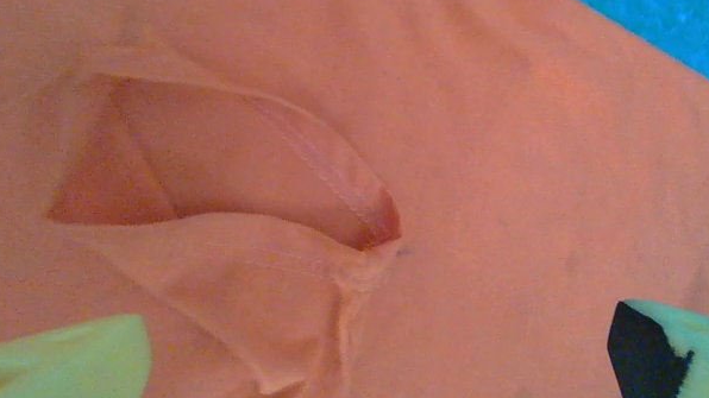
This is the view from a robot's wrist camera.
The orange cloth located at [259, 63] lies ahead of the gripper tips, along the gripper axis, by 4.3 in.
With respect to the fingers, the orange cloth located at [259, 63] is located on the left.
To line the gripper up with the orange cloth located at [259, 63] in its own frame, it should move 1.8 in to the left and 1.0 in up.
